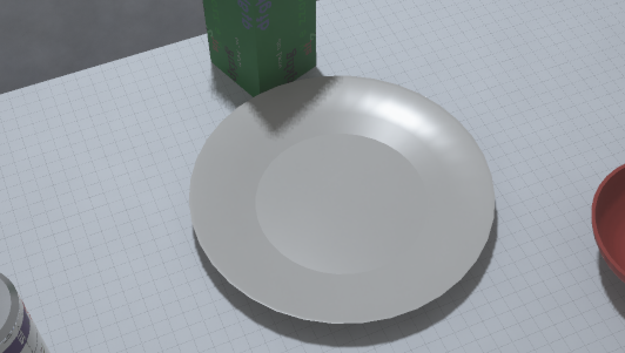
What distance is the plate @ (x=342, y=199) from the camera at in millimetres? Looks like 757mm.
Figure out whether the spot at (x=34, y=311) or the spot at (x=179, y=33) is nearer the camera. I'd say the spot at (x=34, y=311).
What depth would a depth sensor at the camera report for the spot at (x=276, y=111) in millimetres? 800mm.
depth from camera for the spot at (x=282, y=323)
Answer in millimetres. 694mm.
